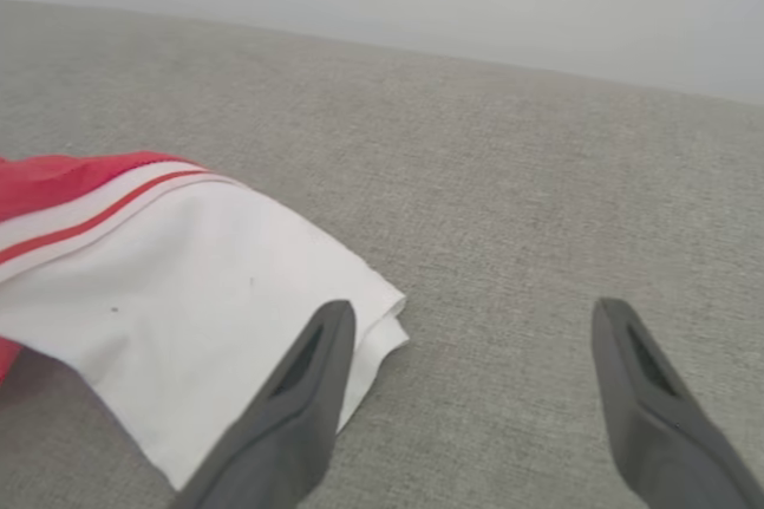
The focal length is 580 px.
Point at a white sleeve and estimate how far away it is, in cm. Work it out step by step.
Pixel: (171, 308)
Endpoints: (113, 412), (281, 205)
Span in pixels = √((281 − 113)² + (412 − 205)²) = 267 px
True span ≈ 8.5 cm
Distance from the camera = focal length × true span / span in pixels = 580 × 8.5 / 267 = 18.5 cm
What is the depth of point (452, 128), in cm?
30.8
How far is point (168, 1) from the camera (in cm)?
61.8
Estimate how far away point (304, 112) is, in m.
0.314
